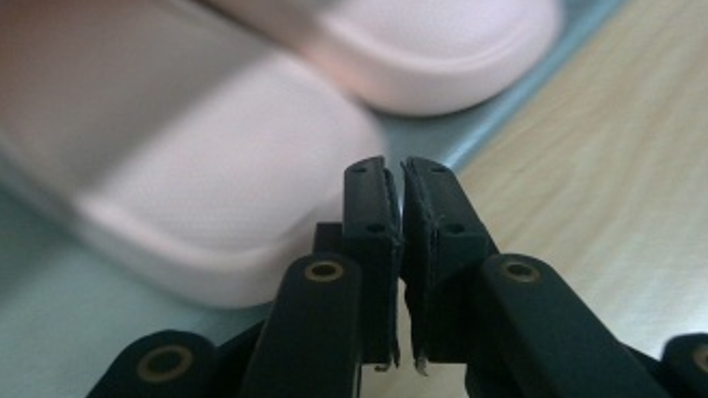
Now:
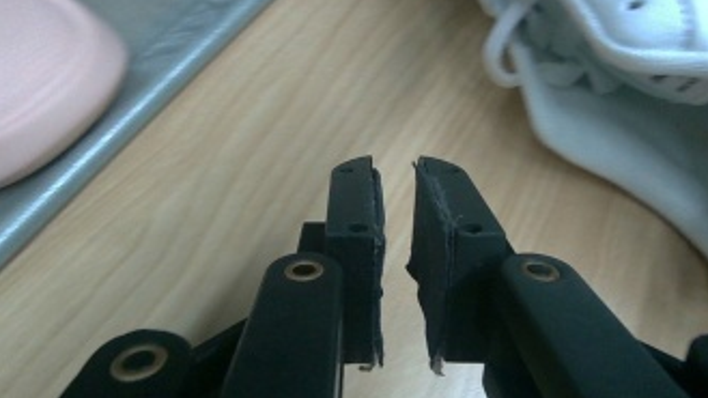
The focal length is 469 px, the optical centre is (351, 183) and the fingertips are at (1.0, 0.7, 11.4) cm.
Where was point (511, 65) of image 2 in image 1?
out of view
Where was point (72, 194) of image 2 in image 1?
[499, 128]
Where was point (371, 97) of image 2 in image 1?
out of view
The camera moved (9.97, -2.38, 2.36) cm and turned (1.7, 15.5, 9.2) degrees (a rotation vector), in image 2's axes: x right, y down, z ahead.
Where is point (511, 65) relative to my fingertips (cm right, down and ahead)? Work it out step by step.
Match in image 1: out of view, so can't triangulate
Depth: about 17.4 cm
Right of the camera = (x - centre x) * depth / focal length = (511 - 351) * 17.4 / 469 = 5.9 cm
Down from the camera = (y - centre y) * depth / focal length = (65 - 183) * 17.4 / 469 = -4.4 cm
From the fingertips = (right, down, depth) - fingertips = (5.9, -4.4, 17.4) - (1.0, 0.7, 11.4) = (4.9, -5.1, 6.0) cm
Would closing now pinch that exact spot? no
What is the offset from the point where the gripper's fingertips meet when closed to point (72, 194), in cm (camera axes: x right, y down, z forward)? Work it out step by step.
Match in image 1: (499, 128)
Lens distortion: small
With the camera's turn undone = (499, 128) rotated by (-1.7, -15.5, -9.2) degrees = (359, 132)
Parallax in x = 359 - 72 = 287 px
Pixels from centre = 359 - 351 = 8 px
Depth = (focal length * move right - pixels from centre * move ahead) / parallax = (469 * 9.97 - 8 * 2.36) / 287 = (4675.93 - 18.88) / 287 = 4657.05 / 287 = 16.2 cm
Right of the camera = (x - centre x) * depth / focal length = (72 - 351) * 16.2 / 469 = -9.6 cm
Down from the camera = (y - centre y) * depth / focal length = (194 - 183) * 16.2 / 469 = 0.4 cm
From the fingertips = (right, down, depth) - fingertips = (-9.6, 0.4, 16.2) - (1.0, 0.7, 11.4) = (-10.6, -0.3, 4.8) cm
Would closing now pinch that exact spot? no
